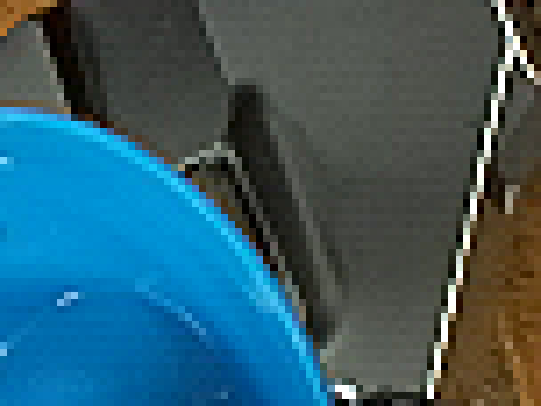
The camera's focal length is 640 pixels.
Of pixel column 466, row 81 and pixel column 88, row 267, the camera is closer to pixel column 88, row 267.
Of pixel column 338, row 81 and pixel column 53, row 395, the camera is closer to pixel column 53, row 395.
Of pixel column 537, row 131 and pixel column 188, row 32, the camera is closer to pixel column 537, row 131.
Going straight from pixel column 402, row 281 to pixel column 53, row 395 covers 37 cm.
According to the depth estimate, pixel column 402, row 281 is 52 cm from the camera.
